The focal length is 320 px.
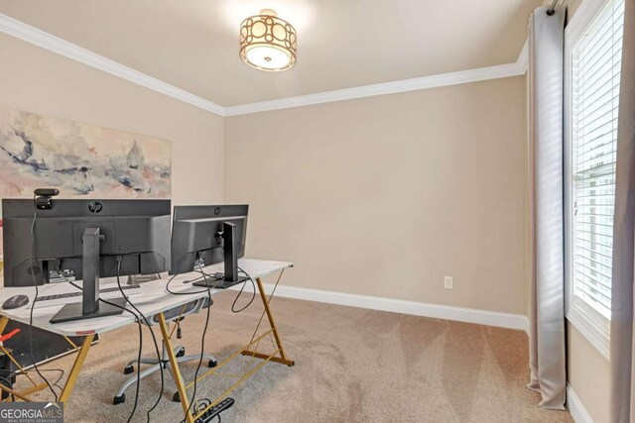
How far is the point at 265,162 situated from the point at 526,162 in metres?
2.94

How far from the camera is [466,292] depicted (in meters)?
3.26

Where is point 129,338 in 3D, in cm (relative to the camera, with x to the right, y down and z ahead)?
(-164, 110, 279)

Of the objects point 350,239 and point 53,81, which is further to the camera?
point 350,239

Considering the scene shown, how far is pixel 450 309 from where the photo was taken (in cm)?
331

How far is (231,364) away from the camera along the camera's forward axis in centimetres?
238

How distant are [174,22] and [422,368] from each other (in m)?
3.15

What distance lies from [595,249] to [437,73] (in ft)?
7.44

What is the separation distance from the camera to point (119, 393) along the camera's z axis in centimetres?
189

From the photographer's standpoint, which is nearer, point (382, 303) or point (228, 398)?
point (228, 398)

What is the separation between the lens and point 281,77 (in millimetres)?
3422

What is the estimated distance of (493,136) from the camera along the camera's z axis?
3.13 meters

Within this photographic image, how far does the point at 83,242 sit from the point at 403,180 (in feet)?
9.62

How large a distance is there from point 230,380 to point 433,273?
7.37 feet

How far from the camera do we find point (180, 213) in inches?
65.6

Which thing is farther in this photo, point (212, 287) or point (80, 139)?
point (80, 139)

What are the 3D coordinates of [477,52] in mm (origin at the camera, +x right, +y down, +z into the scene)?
(1415, -1402, 2828)

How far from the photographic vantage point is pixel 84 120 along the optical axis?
296 centimetres

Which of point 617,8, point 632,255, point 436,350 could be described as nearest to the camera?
point 632,255

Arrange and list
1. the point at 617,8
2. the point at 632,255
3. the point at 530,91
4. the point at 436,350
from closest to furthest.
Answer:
the point at 632,255
the point at 617,8
the point at 530,91
the point at 436,350

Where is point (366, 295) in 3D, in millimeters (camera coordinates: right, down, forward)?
(565, 970, 3684)

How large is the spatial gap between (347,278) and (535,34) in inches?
110

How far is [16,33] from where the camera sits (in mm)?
2463
